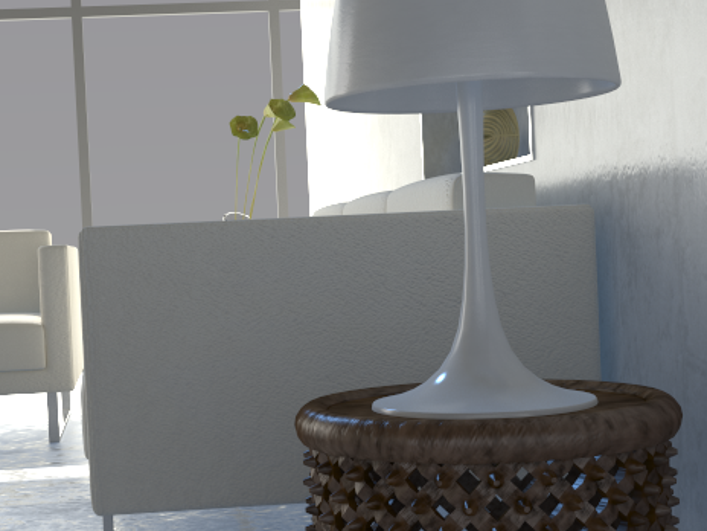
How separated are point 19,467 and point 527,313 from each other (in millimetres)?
1869

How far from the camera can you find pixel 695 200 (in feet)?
6.04

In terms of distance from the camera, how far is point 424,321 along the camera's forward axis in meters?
2.10

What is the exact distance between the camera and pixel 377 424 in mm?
1459

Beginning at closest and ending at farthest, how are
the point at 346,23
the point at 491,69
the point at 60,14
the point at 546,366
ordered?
the point at 491,69 → the point at 346,23 → the point at 546,366 → the point at 60,14

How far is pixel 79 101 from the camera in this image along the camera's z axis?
647 centimetres

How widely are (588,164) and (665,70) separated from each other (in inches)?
13.5

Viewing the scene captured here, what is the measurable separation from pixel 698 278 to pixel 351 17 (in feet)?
2.05

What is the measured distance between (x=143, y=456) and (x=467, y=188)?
718mm

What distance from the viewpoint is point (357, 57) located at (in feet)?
5.00

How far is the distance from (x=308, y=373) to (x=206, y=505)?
0.84 feet

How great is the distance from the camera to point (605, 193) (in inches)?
85.6

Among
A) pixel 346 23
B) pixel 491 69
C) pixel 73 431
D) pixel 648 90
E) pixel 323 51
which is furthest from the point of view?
pixel 323 51

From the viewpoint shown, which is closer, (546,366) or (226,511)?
(546,366)

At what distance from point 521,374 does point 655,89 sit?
1.87 feet

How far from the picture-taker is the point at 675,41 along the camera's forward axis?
1883 millimetres

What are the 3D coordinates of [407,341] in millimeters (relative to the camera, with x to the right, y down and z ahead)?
(82, 117, 2097)

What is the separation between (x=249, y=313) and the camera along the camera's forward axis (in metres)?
2.05

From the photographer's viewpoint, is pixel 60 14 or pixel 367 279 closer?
pixel 367 279

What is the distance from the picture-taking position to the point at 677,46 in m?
1.88

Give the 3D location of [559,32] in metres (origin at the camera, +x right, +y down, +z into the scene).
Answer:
(0.22, -0.25, 1.49)

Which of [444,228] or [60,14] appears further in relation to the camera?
[60,14]

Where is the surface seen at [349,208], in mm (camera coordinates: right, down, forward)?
(-10, -133, 3159)
